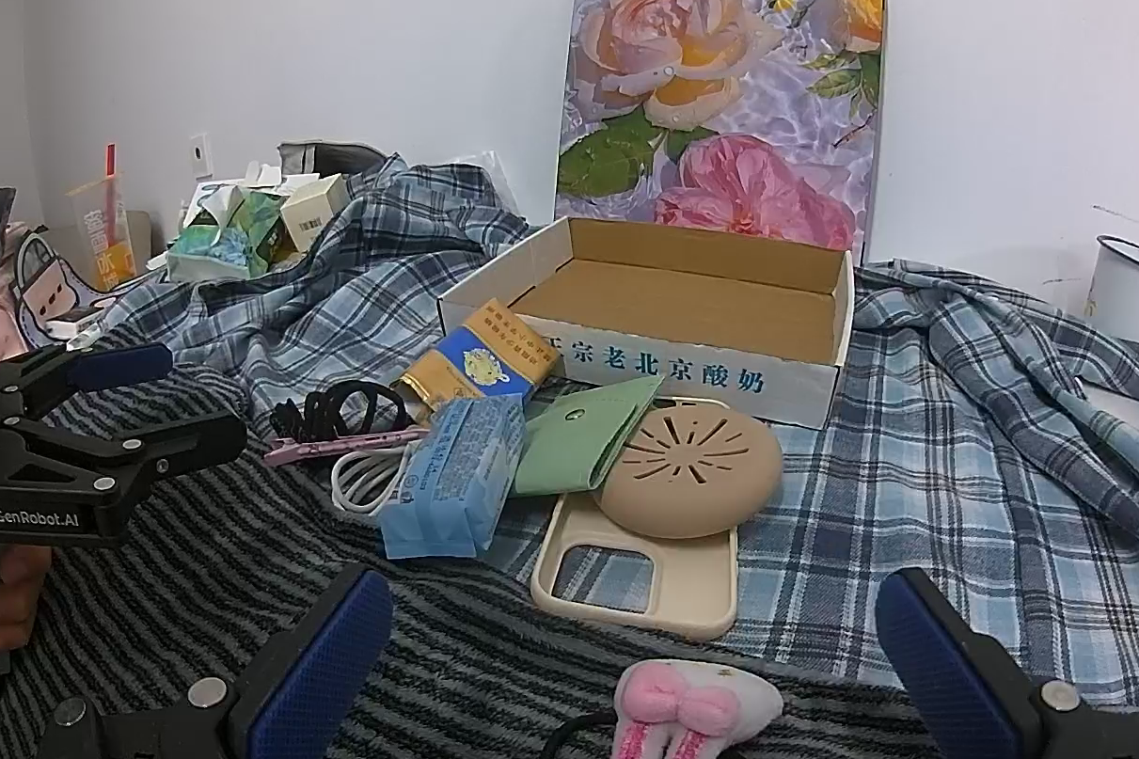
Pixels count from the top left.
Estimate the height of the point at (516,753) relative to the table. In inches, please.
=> 0.0
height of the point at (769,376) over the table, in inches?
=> 0.8
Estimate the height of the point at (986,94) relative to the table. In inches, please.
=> 7.9
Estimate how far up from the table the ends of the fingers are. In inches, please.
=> 2.1
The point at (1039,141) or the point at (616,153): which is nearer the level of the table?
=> point at (616,153)
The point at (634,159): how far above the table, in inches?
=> 3.7
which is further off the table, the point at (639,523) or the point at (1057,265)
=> point at (1057,265)
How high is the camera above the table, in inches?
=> 5.9
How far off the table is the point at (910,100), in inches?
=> 7.0
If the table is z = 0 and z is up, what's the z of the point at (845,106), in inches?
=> 6.3
